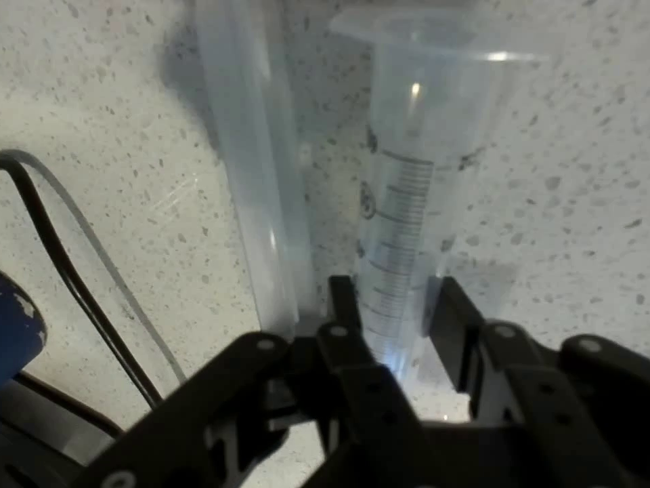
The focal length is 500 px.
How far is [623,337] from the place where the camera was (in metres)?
0.173

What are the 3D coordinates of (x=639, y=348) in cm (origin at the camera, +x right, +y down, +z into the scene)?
(10.5, 3.5, 17.3)

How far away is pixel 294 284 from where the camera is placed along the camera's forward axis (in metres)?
0.210

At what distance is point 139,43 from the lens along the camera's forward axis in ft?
0.583

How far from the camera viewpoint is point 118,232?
0.237m

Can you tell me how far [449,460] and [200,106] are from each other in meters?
0.148

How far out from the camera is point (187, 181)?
0.204 m

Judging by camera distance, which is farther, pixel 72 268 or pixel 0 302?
pixel 0 302

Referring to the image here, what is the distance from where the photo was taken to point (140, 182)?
21.4 centimetres

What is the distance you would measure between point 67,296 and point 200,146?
6.07 inches

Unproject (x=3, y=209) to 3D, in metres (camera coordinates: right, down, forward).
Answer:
(-0.175, -0.019, 0.261)

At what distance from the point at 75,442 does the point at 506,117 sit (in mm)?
340

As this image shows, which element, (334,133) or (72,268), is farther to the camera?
(72,268)

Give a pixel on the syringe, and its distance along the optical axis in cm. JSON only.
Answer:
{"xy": [403, 223], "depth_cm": 14.9}

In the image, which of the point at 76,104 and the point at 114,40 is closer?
the point at 114,40

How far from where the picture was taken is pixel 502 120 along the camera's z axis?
0.150 metres

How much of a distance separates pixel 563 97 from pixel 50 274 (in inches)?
10.60

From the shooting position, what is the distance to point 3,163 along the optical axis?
0.759ft
